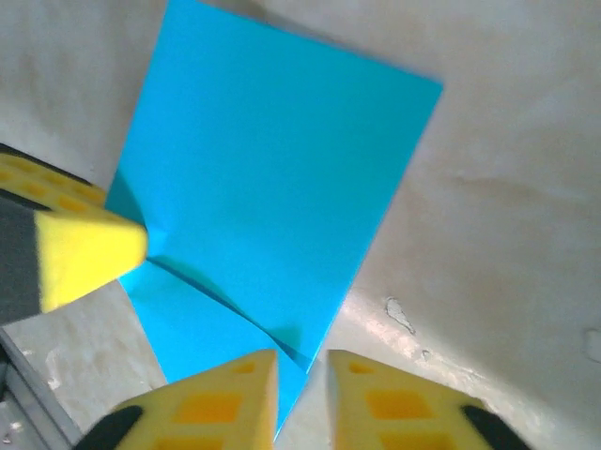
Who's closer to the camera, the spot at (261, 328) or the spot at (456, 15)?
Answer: The spot at (456, 15).
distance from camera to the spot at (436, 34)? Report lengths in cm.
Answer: Roughly 10.2cm.
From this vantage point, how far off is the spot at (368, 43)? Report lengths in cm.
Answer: Roughly 11.2cm.
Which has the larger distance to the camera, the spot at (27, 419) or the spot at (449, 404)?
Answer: The spot at (27, 419).
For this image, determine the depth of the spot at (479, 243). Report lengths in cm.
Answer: Roughly 10.2cm.
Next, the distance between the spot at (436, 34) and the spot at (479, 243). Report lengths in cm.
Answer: Roughly 5.9cm.
